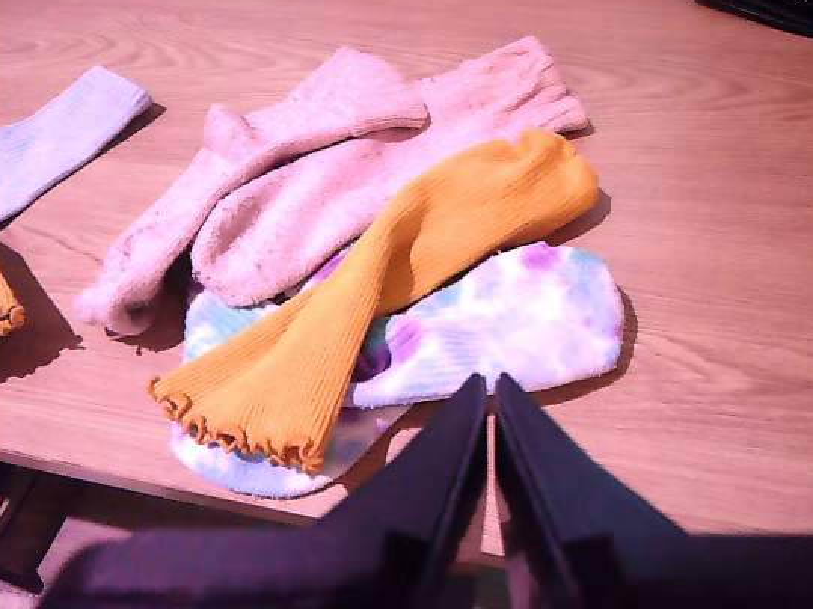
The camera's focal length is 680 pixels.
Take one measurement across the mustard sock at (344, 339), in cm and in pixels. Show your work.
Real size ≈ 20.8 cm
Endpoints: (213, 440), (582, 158)
Size in pixels = √((582 − 213)² + (440 − 158)²) = 464 px
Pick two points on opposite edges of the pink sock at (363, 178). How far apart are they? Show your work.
Real size ≈ 22.2 cm
Endpoints: (195, 270), (557, 74)
Size in pixels = √((557 − 195)² + (270 − 74)²) = 412 px
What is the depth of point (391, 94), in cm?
39.1
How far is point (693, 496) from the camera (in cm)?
26.2
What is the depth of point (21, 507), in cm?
96.0
